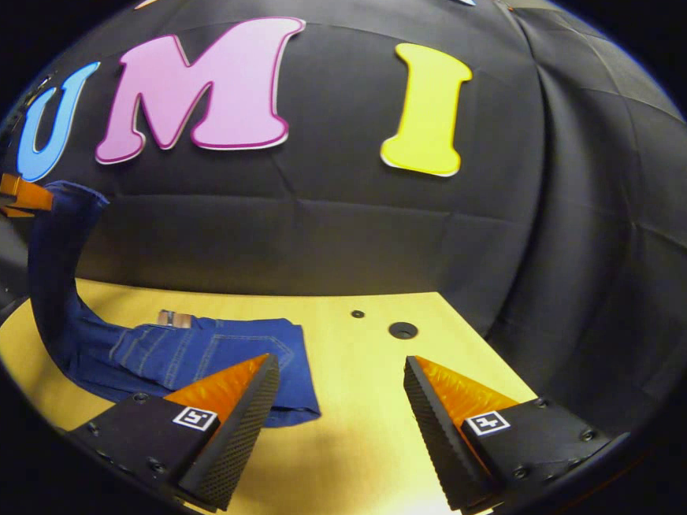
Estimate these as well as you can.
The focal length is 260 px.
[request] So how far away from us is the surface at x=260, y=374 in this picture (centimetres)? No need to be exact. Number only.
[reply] 11
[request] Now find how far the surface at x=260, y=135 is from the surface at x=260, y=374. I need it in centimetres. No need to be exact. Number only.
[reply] 36
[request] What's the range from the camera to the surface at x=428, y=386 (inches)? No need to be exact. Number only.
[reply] 4
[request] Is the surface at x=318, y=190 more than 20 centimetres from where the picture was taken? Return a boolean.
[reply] True
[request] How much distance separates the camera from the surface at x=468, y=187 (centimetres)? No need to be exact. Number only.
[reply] 43
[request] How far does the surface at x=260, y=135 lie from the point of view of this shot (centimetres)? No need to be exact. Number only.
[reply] 33
